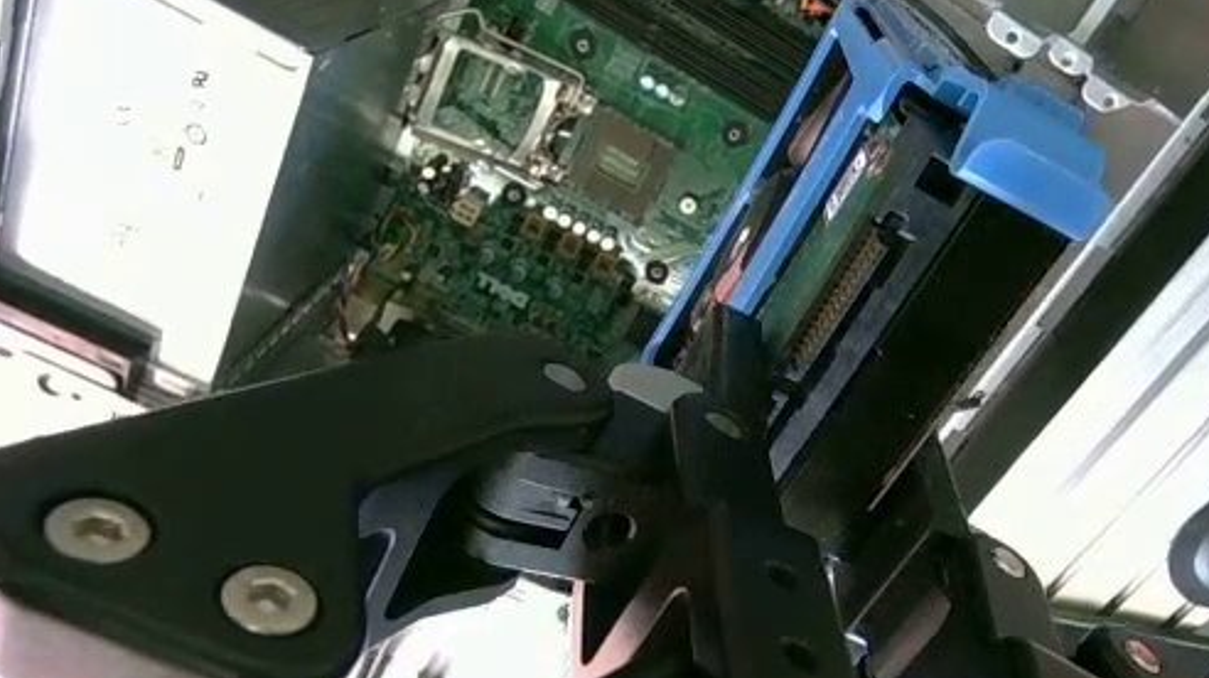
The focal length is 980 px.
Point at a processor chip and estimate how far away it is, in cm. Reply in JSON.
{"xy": [620, 170], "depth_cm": 44.2}
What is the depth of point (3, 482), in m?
0.066
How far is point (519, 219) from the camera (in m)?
0.455
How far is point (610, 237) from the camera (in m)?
0.455
